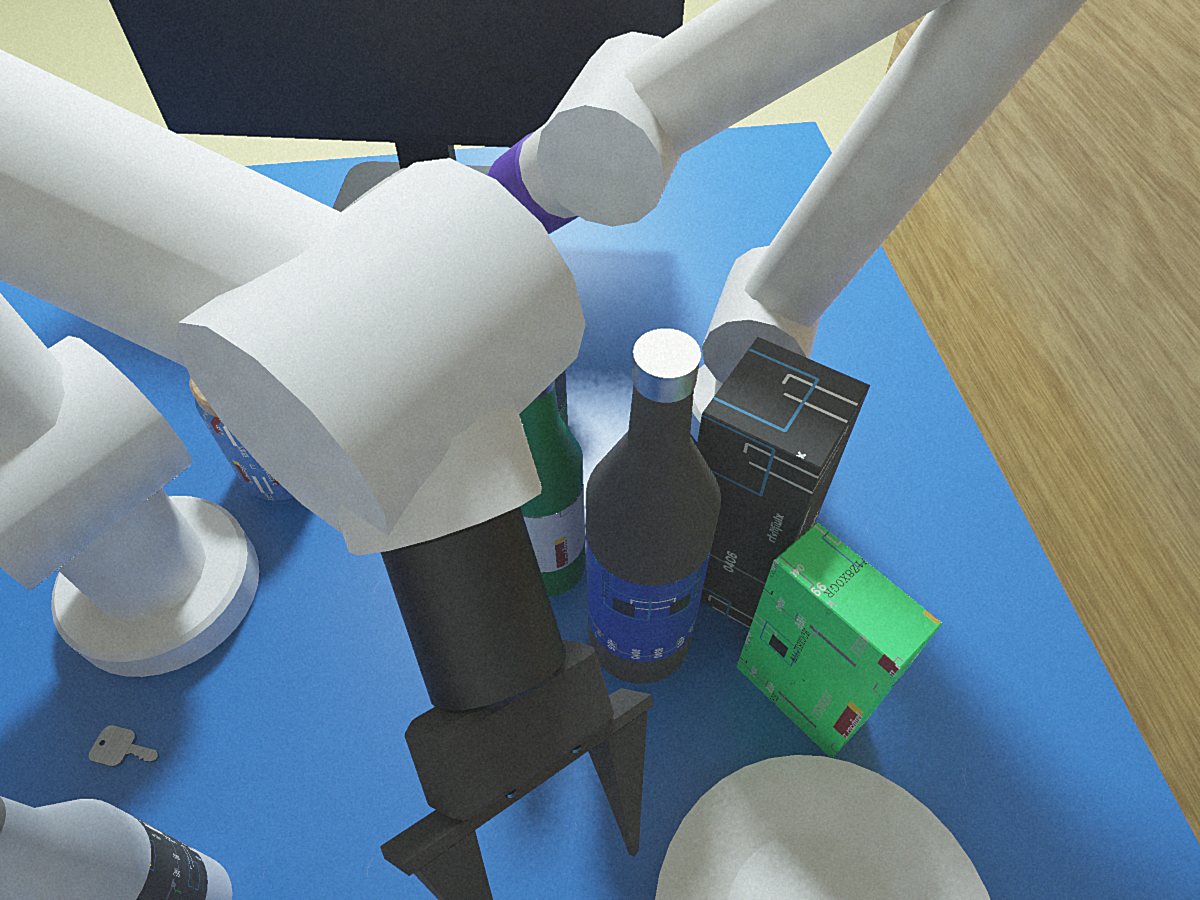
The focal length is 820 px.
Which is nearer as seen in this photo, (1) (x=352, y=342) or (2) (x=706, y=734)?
(1) (x=352, y=342)

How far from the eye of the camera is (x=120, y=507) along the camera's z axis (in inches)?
19.27

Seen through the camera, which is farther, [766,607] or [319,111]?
[319,111]

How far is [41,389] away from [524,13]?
501mm

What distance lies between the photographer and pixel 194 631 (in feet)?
1.883

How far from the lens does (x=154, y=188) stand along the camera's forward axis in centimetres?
28.3

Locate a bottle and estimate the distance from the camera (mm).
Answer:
(650, 520), 427 mm

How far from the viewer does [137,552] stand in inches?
20.86

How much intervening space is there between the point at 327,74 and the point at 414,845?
71.2cm

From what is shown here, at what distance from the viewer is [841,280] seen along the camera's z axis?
55.5 centimetres

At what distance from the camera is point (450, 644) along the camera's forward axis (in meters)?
0.308

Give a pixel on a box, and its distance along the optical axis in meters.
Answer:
[831,638], 0.466 meters

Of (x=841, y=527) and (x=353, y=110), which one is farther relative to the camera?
(x=353, y=110)

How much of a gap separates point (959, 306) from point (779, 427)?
0.536 m

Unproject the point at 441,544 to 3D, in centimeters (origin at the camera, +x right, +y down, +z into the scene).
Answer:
(-5.8, 3.5, 30.3)

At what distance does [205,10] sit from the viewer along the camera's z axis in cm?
73.4

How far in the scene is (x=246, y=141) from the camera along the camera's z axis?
2411 mm

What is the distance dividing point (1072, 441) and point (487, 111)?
620mm

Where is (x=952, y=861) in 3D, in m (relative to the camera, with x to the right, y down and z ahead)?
(0.215, 0.251, 0.501)
